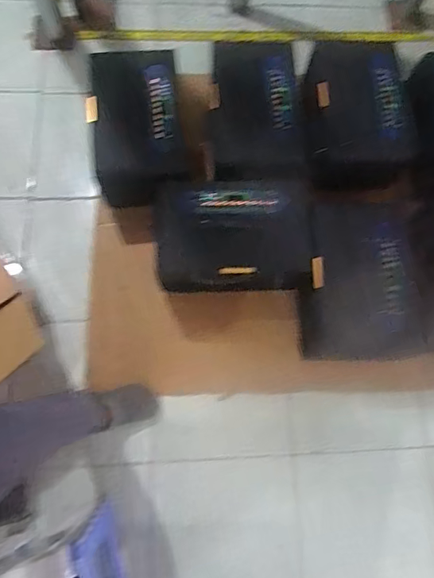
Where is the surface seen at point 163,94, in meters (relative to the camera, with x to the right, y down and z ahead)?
(-0.153, -0.572, 1.264)

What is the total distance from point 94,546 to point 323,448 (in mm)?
632

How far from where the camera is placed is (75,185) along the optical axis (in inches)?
56.31

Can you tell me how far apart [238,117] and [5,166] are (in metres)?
0.758

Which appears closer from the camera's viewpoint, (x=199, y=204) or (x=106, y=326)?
(x=199, y=204)

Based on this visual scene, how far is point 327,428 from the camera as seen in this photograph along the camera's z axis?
1.349 meters

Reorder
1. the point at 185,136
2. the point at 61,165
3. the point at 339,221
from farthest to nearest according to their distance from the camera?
the point at 61,165 > the point at 185,136 > the point at 339,221

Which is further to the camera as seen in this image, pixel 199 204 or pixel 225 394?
pixel 225 394

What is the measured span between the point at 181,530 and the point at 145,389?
368 millimetres

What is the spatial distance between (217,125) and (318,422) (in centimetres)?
90.7

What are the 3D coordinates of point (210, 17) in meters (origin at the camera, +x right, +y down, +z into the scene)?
(-0.023, -1.012, 1.570)

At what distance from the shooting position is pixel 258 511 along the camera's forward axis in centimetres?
131.1

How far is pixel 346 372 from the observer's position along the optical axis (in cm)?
134.6

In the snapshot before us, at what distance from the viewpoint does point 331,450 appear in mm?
1348

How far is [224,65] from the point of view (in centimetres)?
132.6

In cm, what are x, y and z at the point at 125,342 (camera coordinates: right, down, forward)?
(-26.4, 14.1, 138.5)

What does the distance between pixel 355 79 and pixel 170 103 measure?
1.837ft

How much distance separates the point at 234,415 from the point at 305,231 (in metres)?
0.569

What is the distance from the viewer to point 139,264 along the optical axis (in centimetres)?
142.5

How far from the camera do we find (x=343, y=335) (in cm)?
131.7

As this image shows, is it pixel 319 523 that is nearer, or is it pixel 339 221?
pixel 339 221

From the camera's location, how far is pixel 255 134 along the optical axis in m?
1.305

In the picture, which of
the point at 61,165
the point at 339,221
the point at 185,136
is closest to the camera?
the point at 339,221
